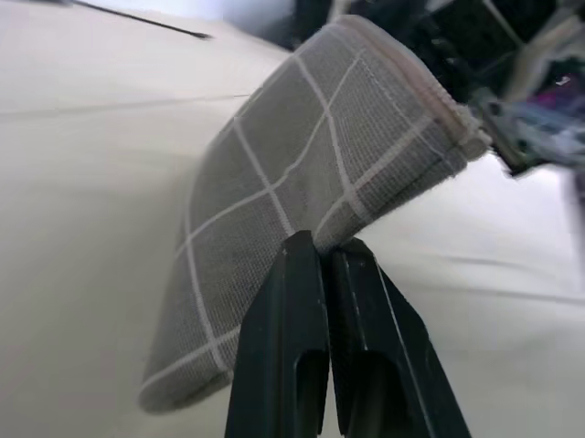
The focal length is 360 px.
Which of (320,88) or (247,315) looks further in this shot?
(320,88)

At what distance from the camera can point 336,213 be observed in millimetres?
79

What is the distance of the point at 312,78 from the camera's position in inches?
5.12

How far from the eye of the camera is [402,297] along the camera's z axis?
69mm

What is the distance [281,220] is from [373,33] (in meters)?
0.062

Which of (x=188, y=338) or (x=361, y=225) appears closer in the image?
(x=361, y=225)

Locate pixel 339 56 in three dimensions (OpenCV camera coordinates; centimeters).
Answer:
(1.5, -5.4, 11.7)

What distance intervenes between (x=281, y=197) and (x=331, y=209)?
0.131ft

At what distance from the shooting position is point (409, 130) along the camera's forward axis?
0.070m

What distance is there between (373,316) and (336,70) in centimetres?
8.4

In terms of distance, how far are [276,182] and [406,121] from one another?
0.197 ft

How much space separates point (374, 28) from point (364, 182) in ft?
0.204

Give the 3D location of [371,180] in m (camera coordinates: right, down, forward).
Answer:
(0.016, -0.008, 0.074)

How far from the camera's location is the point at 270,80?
0.159m

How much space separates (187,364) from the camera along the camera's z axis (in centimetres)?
10.2

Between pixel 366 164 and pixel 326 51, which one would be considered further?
pixel 326 51

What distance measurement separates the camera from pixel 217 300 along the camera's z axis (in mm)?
109

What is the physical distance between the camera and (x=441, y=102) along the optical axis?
6.8 cm

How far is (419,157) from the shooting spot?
2.66 inches

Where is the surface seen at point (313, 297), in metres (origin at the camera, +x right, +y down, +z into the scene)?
(0.004, 0.014, 0.065)

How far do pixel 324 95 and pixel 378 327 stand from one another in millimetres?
83
